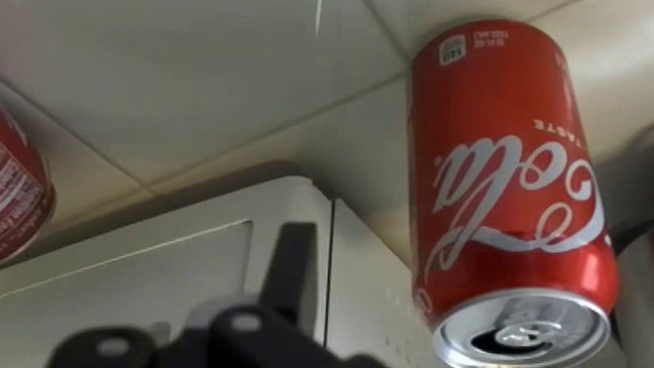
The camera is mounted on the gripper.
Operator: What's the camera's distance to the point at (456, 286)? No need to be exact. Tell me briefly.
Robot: In this image, the depth of the point at (456, 286) is roughly 9 in.
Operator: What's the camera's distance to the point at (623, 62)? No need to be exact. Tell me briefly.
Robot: In this image, the depth of the point at (623, 62) is roughly 11 in.
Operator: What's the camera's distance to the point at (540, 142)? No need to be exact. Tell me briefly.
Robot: In this image, the depth of the point at (540, 142) is roughly 9 in.
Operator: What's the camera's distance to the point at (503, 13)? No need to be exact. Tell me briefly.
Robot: In this image, the depth of the point at (503, 13) is roughly 11 in.
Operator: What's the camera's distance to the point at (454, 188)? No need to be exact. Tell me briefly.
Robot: In this image, the depth of the point at (454, 188) is roughly 9 in.
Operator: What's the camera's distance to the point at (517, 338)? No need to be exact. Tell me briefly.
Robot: In this image, the depth of the point at (517, 338) is roughly 9 in.
